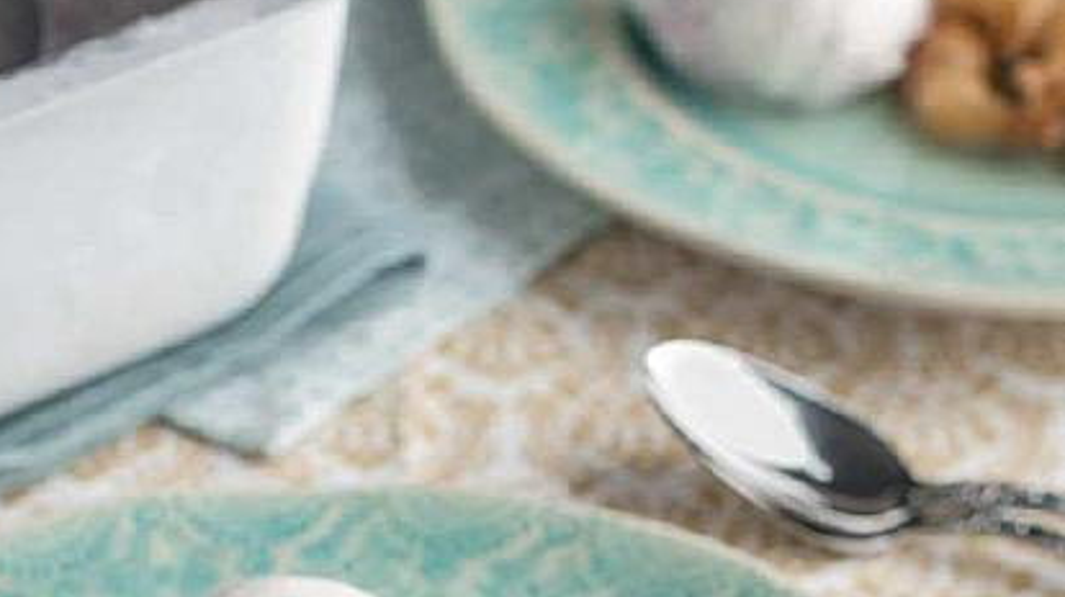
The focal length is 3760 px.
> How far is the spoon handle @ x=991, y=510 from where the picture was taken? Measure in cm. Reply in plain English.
Somewhere near 68 centimeters.
